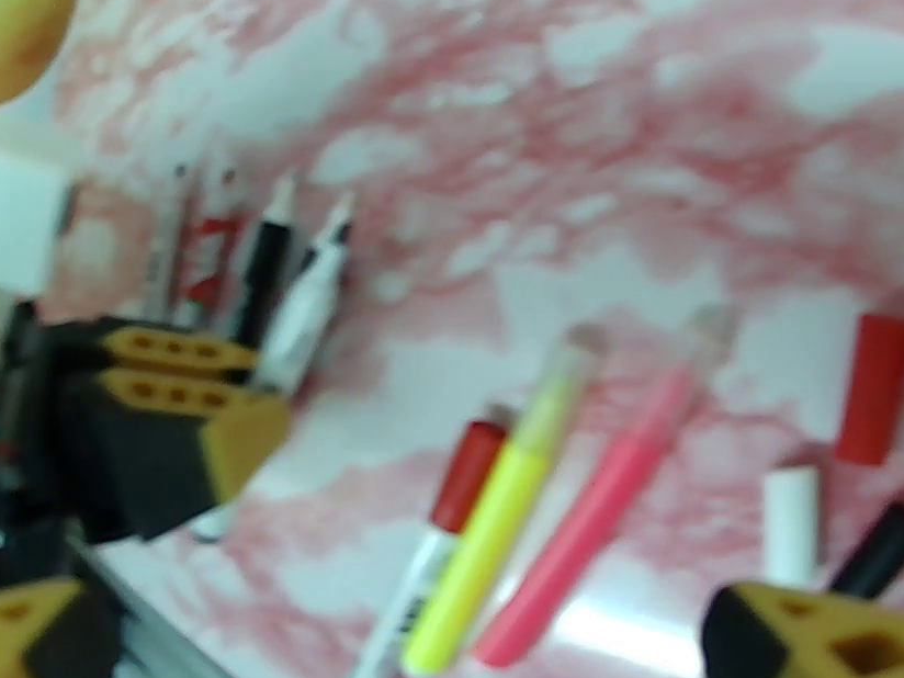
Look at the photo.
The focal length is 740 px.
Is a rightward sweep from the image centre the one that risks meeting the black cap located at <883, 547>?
yes
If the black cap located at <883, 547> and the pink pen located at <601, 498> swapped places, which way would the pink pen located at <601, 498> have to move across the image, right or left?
right
